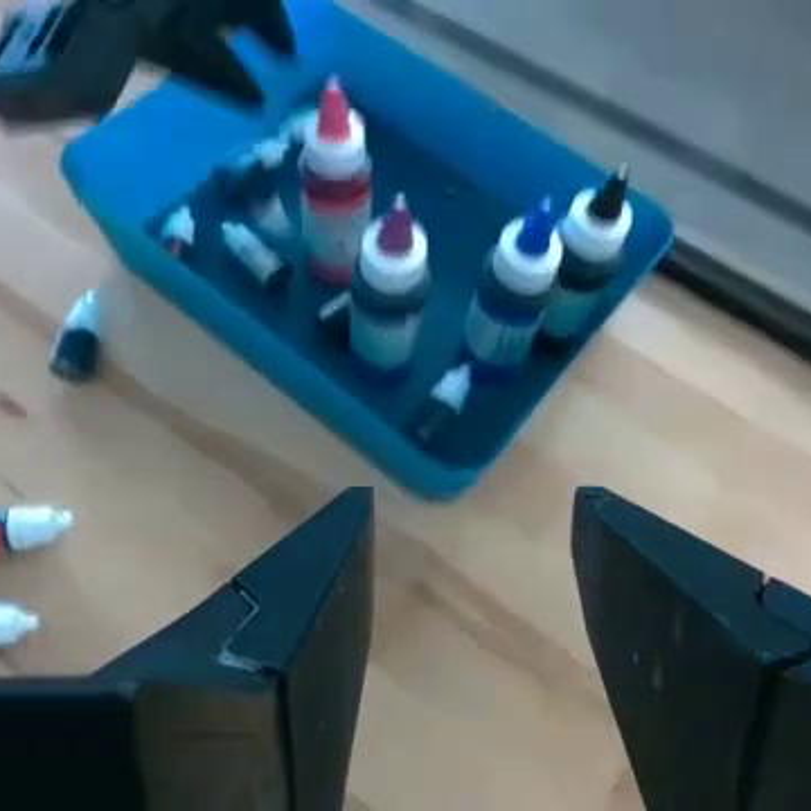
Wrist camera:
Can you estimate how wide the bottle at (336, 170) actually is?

About 0.031 m

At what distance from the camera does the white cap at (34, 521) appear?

About 0.318 m

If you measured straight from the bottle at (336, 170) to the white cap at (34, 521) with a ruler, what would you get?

About 0.203 m

